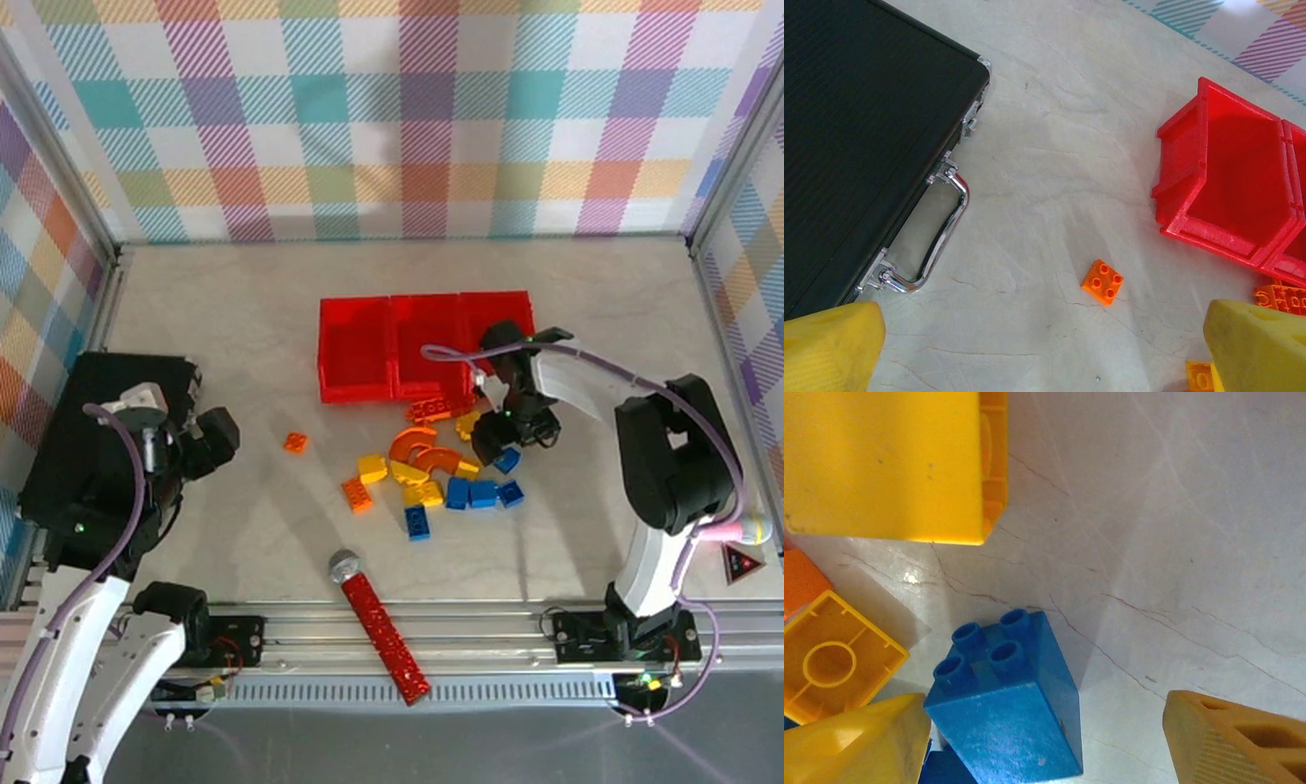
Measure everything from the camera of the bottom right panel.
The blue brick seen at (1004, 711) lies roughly 18 millimeters from the fingertips.
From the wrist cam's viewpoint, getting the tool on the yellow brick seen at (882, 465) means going up.
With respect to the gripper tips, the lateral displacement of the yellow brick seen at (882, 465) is 29 millimeters left.
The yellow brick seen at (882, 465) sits 54 millimeters from the camera.
